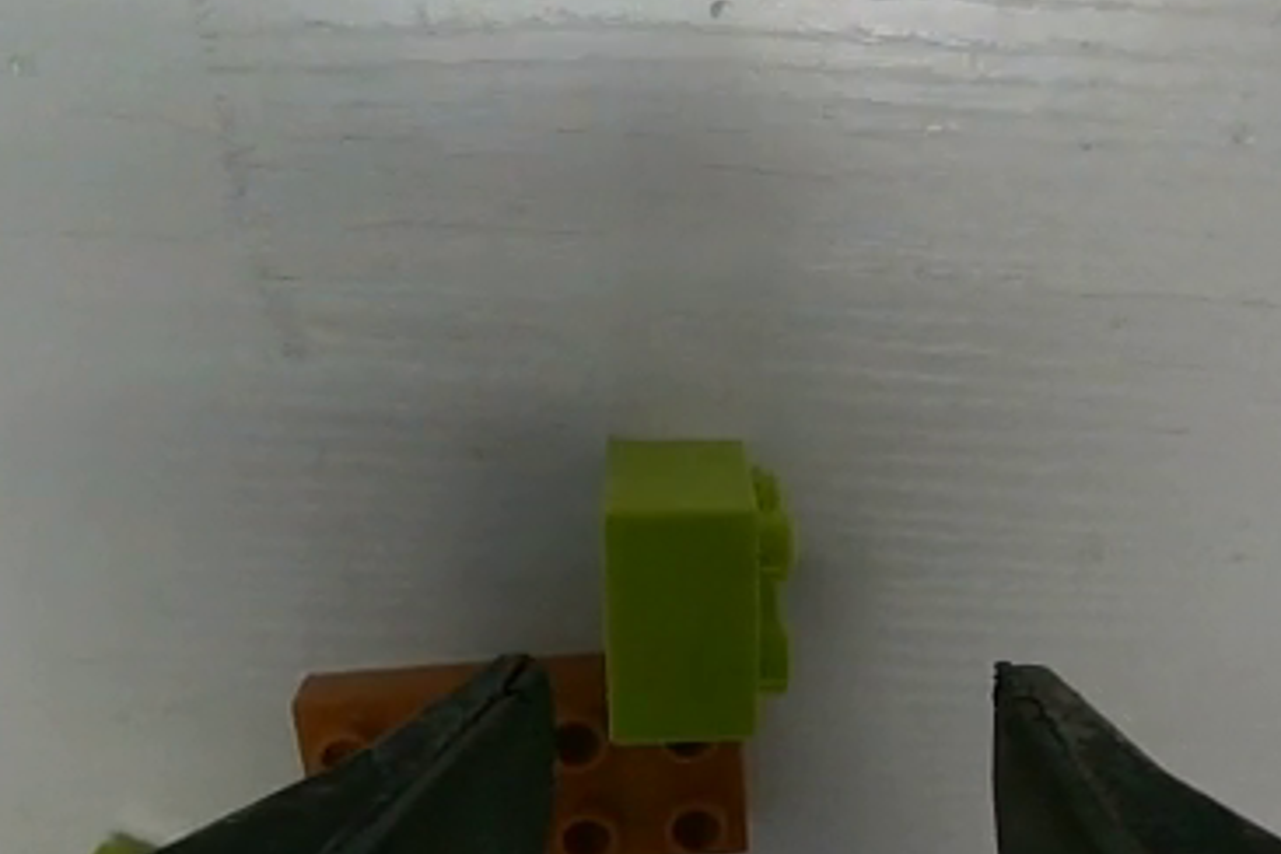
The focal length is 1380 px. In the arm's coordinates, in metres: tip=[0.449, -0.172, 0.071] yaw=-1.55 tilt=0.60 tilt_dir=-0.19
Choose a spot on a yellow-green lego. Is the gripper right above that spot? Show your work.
Yellow-green lego: at (687, 593)
Going straight down, the gripper lands at: (747, 615)
Offset right in the picture ≈ -0.007 m
Offset up in the picture ≈ 0.003 m
Picture right, in the arm's axes = (cos(yaw), sin(yaw)) = (cos(-1.55), sin(-1.55)) = (0.021, -1.000)
Picture up, in the arm's axes = (-sin(yaw), cos(yaw)) = (1.000, 0.021)
Move = offset right × picture right + offset up × picture up = -0.007 × (0.021, -1.000) + 0.003 × (1.000, 0.021) = (0.003, 0.007) m
New position = tip + move = (0.449, -0.172) + (0.003, 0.007) = (0.452, -0.165) m
Distance to move = √(0.003² + 0.007²) = 0.008 m
Lined up (within 0.02 m)? 0.008 < 0.02, so yes
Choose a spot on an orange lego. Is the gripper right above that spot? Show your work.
Orange lego: at (642, 785)
Going straight down, the gripper lands at: (747, 615)
Offset right in the picture ≈ -0.014 m
Offset up in the picture ≈ -0.035 m
Picture right, in the arm's axes = (cos(yaw), sin(yaw)) = (cos(-1.55), sin(-1.55)) = (0.021, -1.000)
Picture up, in the arm's axes = (-sin(yaw), cos(yaw)) = (1.000, 0.021)
Move = offset right × picture right + offset up × picture up = -0.014 × (0.021, -1.000) + (-0.035) × (1.000, 0.021) = (-0.035, 0.013) m
New position = tip + move = (0.449, -0.172) + (-0.035, 0.013) = (0.414, -0.159) m
Distance to move = √((-0.035)² + 0.013²) = 0.037 m
Lined up (within 0.02 m)? 0.037 ≥ 0.02, so no
